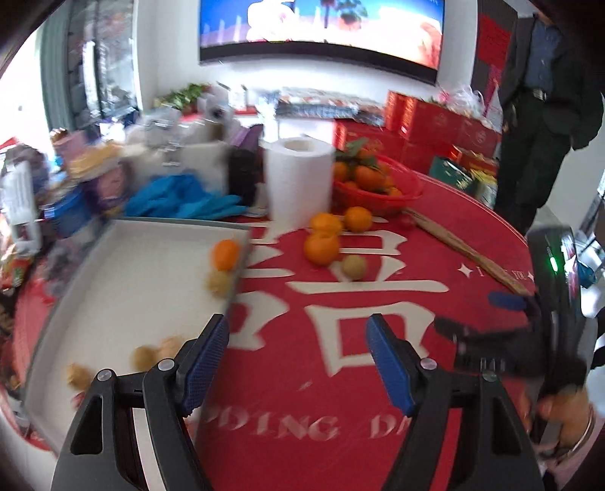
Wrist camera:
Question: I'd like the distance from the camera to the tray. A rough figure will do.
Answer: approximately 21cm

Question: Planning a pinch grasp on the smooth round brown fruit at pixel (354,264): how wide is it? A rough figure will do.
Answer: approximately 3cm

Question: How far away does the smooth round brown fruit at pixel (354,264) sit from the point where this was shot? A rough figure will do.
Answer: approximately 23cm

